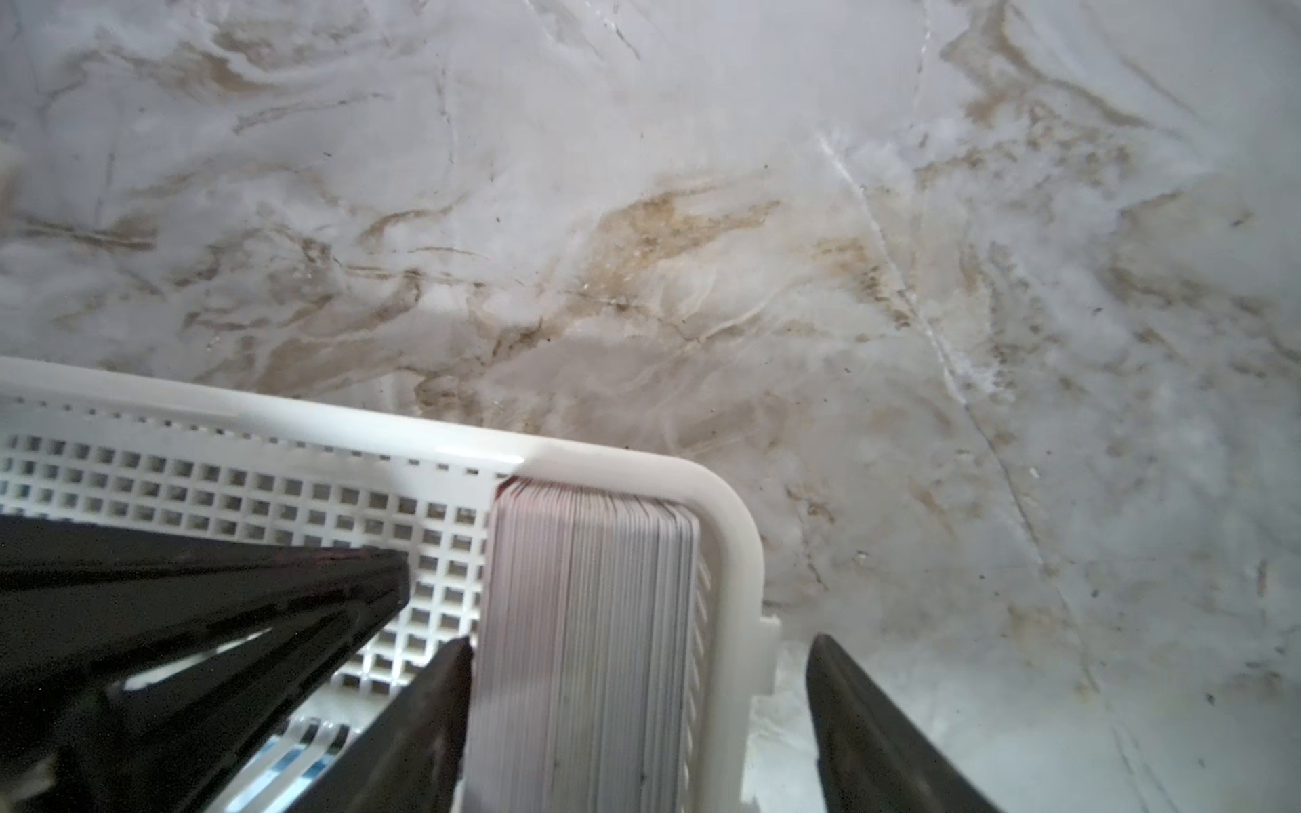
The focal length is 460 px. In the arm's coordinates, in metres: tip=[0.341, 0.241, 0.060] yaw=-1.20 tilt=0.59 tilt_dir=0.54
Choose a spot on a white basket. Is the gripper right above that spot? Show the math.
White basket: at (124, 450)
Spot straight below the gripper: (635, 664)
Gap right in the image ≈ -0.169 m
Gap up in the image ≈ 0.043 m
Image right, in the arm's axes = (cos(yaw), sin(yaw)) = (cos(-1.20), sin(-1.20)) = (0.362, -0.932)
Image up, in the arm's axes = (-sin(yaw), cos(yaw)) = (0.932, 0.362)
Move = gap right × image right + gap up × image up = -0.169 × (0.362, -0.932) + 0.043 × (0.932, 0.362) = (-0.021, 0.173) m
New position = tip + move = (0.341, 0.241) + (-0.021, 0.173) = (0.320, 0.414) m
Distance to move = √((-0.021)² + 0.173²) = 0.174 m
Lined up (within 0.02 m)? 0.174 ≥ 0.02, so no
